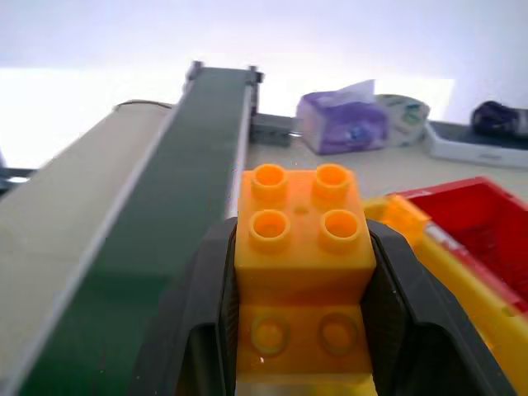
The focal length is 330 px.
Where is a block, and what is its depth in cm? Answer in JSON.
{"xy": [303, 252], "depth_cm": 7.4}
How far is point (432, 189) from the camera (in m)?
0.294
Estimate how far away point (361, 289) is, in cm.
7.7
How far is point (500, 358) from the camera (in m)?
0.191
